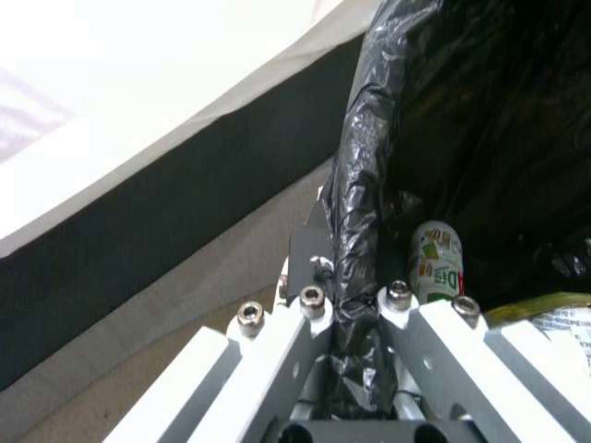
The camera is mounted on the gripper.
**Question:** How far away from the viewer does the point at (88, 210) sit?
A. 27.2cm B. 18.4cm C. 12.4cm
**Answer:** A

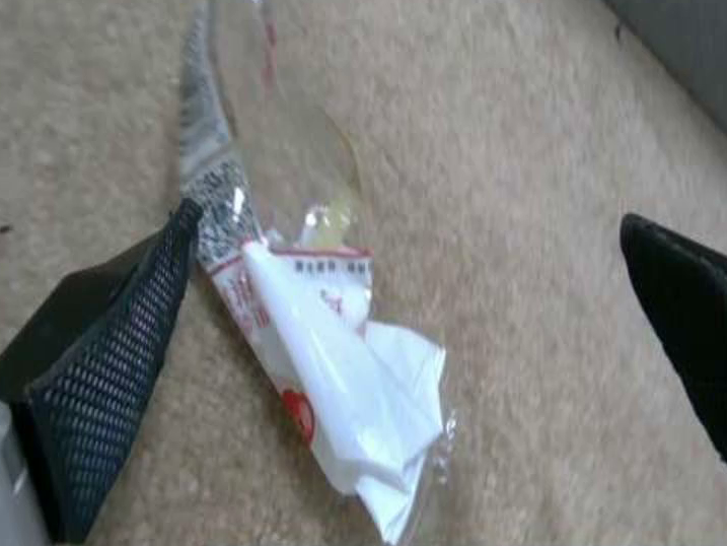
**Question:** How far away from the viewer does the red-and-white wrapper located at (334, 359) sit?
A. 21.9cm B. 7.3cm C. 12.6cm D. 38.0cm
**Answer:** C

